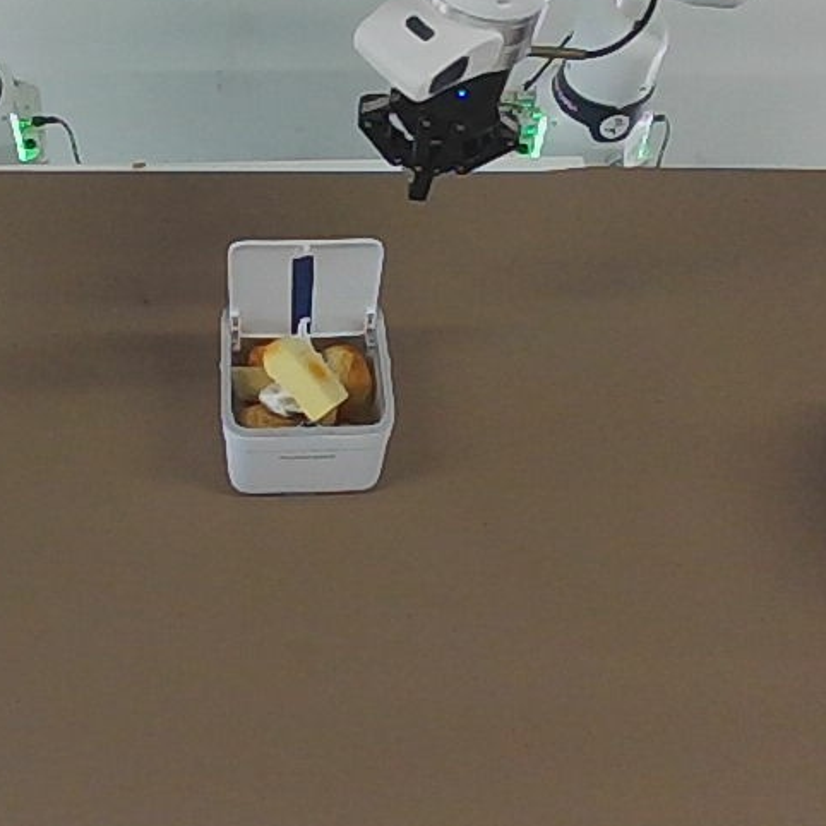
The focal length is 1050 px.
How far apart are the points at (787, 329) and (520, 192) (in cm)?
32.8
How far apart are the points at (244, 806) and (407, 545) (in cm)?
27.0
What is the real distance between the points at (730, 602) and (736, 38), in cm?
132.6
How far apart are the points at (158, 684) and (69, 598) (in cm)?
11.2
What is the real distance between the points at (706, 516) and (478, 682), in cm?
28.0
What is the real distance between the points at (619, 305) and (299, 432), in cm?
43.5
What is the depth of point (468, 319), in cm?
112.0
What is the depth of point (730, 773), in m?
0.85
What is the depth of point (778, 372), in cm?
108.0
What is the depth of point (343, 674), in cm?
89.1
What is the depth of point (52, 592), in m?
0.93
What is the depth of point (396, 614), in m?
0.92
